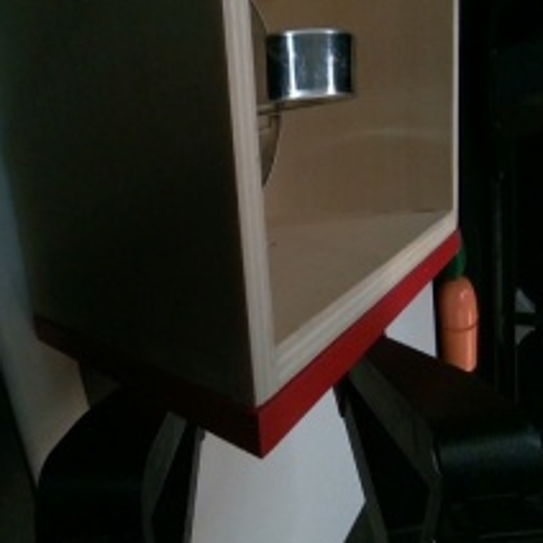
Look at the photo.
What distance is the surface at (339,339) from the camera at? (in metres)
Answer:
0.085 m
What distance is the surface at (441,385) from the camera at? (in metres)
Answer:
0.088 m
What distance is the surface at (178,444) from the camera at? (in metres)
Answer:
0.095 m
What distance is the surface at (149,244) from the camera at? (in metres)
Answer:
0.073 m
